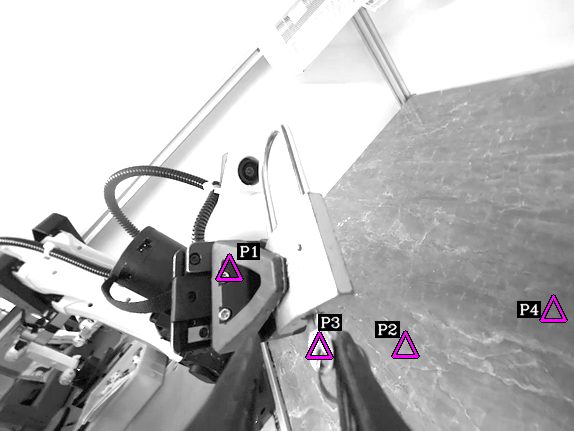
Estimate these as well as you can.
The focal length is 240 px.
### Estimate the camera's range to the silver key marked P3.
8.5 cm.

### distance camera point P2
31.3 cm.

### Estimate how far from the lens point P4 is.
23.3 cm.

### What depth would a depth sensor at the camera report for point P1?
16.4 cm.

